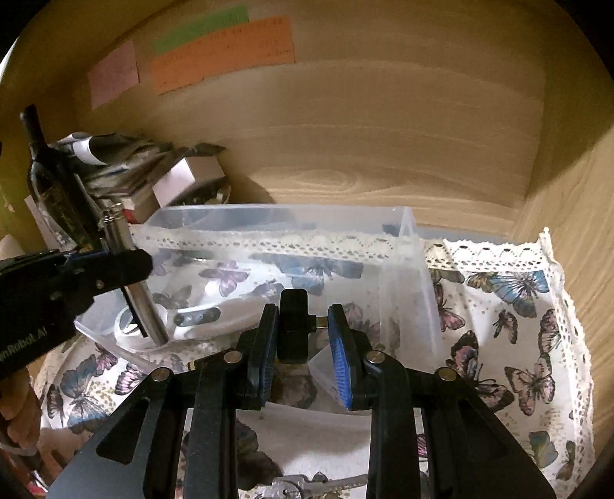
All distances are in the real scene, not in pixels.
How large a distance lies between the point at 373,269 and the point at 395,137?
0.500 feet

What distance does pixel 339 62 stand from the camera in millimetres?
194

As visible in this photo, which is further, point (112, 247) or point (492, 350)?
point (492, 350)

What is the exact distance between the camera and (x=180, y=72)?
0.21 metres

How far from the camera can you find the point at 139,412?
1.80 inches

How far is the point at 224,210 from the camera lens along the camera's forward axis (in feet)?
0.70

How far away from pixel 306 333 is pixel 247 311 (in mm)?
86

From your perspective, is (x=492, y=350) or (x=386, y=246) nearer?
(x=492, y=350)

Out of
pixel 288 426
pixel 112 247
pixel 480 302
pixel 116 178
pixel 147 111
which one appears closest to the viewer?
pixel 112 247

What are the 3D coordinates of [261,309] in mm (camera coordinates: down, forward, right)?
(50, 190, -37)

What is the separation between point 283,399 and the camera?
0.478 ft

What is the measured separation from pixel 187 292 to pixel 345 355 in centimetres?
20.4

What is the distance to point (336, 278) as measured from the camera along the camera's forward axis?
23.1 centimetres

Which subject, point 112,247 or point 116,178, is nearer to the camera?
point 112,247

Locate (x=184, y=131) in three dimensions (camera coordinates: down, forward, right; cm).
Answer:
(-16.9, 27.7, -17.3)

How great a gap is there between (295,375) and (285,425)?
0.04 metres

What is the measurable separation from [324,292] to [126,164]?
276mm

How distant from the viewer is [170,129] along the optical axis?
275mm

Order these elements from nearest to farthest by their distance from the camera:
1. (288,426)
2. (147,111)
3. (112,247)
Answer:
1. (112,247)
2. (288,426)
3. (147,111)

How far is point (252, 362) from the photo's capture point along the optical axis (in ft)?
0.25

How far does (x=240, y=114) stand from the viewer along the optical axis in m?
0.25

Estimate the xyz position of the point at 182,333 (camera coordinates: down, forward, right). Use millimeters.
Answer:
(69, 168, -102)

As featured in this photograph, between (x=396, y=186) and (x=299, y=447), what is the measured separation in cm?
28.9
